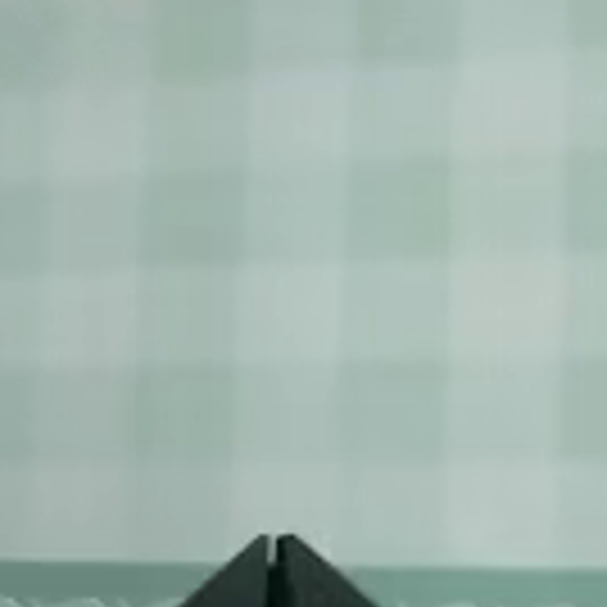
the surface at (396, 178) distance from viewpoint: 0.42 m
d(the surface at (305, 432), the surface at (6, 332)): 0.14 m
depth at the surface at (391, 432): 0.41 m
camera depth of the surface at (6, 332): 0.44 m
camera range to the surface at (305, 432): 0.41 m
the surface at (210, 2) to the surface at (396, 178) straight line: 0.11 m
distance from camera to the surface at (210, 2): 0.45 m
d(the surface at (11, 192), the surface at (391, 432)): 0.19 m
